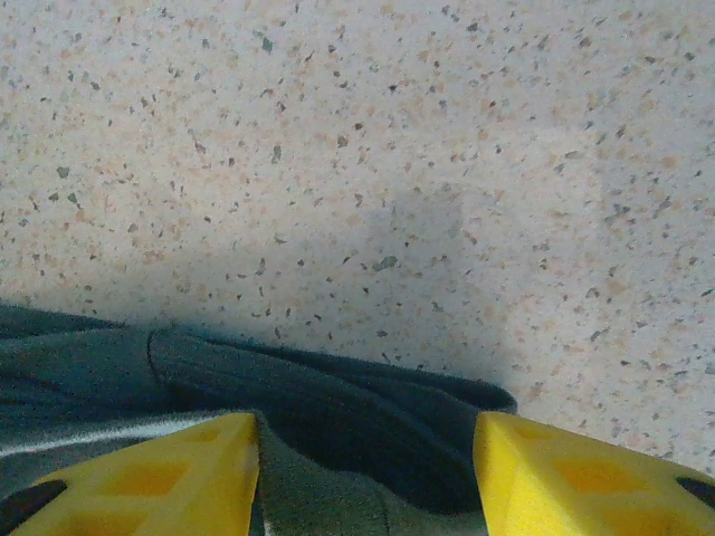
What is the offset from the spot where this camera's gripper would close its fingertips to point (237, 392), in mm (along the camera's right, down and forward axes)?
(-35, -1, 28)

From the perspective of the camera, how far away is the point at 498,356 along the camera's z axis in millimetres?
130

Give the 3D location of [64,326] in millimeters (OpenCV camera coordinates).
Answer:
(-97, 18, 142)

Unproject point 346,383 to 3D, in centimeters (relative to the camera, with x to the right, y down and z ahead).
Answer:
(-0.3, 3.1, 12.3)

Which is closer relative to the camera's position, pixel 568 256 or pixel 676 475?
pixel 676 475

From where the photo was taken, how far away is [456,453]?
0.382 feet

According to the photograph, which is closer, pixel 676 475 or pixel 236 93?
pixel 676 475

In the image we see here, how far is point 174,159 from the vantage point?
0.136 meters

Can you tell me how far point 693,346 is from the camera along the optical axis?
124 millimetres

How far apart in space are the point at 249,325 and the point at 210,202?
4.0cm

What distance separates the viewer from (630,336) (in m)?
0.125

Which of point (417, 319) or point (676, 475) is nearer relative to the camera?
point (676, 475)

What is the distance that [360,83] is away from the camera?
0.127 meters

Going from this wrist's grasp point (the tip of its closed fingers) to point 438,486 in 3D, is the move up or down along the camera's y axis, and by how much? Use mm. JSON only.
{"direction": "down", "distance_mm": 22}

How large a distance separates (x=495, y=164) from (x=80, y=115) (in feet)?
0.425

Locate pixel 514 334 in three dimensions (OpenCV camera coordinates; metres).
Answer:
(0.046, 0.018, 0.129)

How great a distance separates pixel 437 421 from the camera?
120 millimetres

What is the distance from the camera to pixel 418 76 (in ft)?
0.409

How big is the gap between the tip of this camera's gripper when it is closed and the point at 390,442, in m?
0.030

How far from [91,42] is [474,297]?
142 mm

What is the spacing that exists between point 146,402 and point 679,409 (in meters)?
0.154

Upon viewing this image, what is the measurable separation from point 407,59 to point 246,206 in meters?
0.064

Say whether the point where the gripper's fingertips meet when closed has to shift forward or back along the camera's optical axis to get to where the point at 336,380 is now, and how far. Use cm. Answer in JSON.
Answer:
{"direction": "forward", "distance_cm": 2.9}

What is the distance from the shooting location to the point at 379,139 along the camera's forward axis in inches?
5.03

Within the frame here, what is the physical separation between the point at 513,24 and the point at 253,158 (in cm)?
8.4
